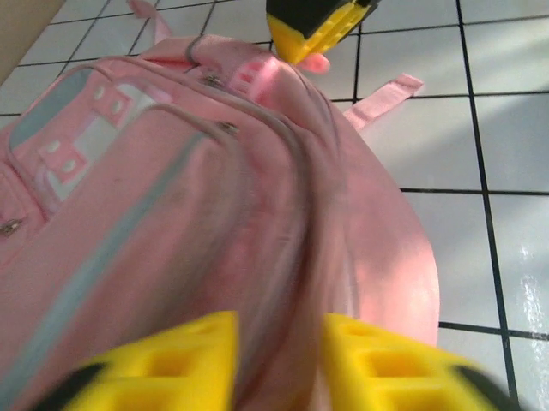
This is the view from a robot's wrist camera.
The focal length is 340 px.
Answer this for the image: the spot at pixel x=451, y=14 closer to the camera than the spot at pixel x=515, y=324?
No

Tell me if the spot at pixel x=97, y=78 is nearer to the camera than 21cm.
No

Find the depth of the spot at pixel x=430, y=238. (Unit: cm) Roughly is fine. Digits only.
24

